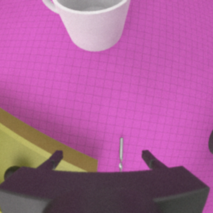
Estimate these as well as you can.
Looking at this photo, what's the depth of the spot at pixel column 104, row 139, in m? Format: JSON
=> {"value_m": 0.220}
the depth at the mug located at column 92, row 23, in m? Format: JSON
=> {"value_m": 0.136}
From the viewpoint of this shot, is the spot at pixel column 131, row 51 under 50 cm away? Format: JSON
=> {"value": true}
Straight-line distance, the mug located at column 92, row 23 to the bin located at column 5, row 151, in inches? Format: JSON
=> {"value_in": 9.7}
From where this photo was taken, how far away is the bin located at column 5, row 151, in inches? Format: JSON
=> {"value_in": 8.4}
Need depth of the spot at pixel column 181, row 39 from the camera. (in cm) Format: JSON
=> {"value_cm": 22.1}
